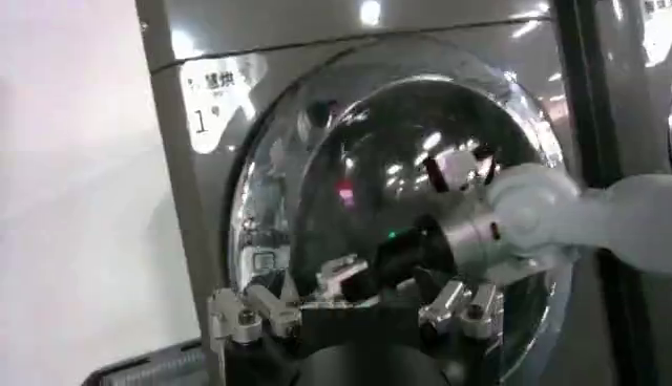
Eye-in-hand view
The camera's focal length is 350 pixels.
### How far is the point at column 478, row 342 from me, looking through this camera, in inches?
I'd estimate 5.4in.

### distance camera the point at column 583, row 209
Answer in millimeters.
Depth: 307mm.

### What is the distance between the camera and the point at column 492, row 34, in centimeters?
That's 56.3cm.

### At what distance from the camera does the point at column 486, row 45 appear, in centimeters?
It's about 56.0cm away.

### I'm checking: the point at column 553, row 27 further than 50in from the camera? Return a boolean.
false

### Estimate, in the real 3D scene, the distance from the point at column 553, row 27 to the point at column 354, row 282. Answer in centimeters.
approx 58.2cm

